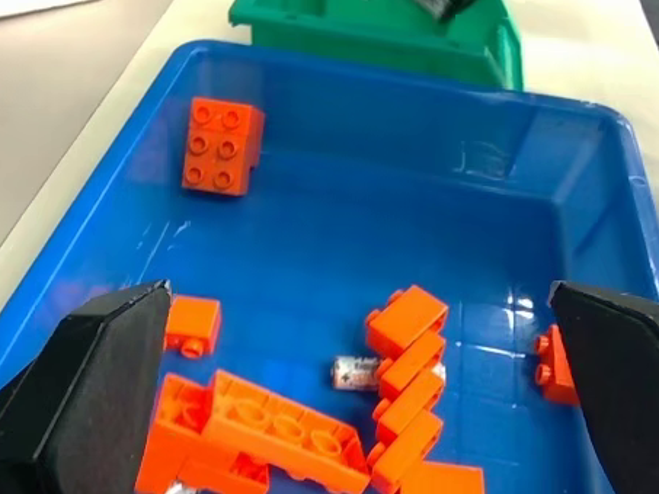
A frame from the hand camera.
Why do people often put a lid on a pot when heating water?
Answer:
To make it boil faster
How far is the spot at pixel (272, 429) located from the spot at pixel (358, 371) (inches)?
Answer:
~1.9 in.
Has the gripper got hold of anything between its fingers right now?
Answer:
No, it isn't holding anything
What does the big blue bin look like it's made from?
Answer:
It seems to be made of smooth, shiny plastic.
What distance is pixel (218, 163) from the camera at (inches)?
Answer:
~11.2 in.
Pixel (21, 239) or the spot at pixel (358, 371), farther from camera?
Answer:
Pixel (21, 239).
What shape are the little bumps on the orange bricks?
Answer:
Round, like short cylinders
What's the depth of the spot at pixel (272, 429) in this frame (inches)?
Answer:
~7.5 in.
